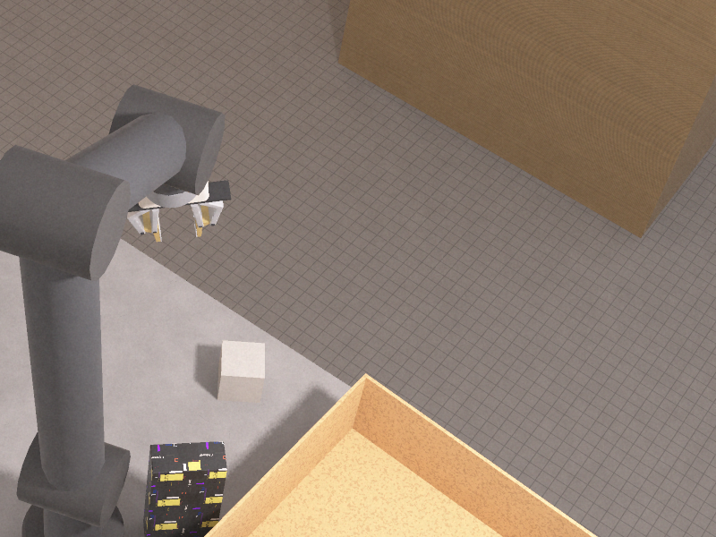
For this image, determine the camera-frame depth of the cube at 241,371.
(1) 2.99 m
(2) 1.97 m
(2) 1.97 m
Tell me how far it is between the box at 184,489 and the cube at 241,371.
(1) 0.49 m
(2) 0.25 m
(2) 0.25 m
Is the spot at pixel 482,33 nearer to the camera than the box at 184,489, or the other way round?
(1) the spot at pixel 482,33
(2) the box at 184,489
(2) the box at 184,489
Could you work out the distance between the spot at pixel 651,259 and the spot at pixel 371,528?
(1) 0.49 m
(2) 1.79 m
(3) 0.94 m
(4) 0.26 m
(2) 1.79 m
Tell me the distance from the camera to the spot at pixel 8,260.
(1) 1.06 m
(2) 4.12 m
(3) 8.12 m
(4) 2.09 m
(4) 2.09 m
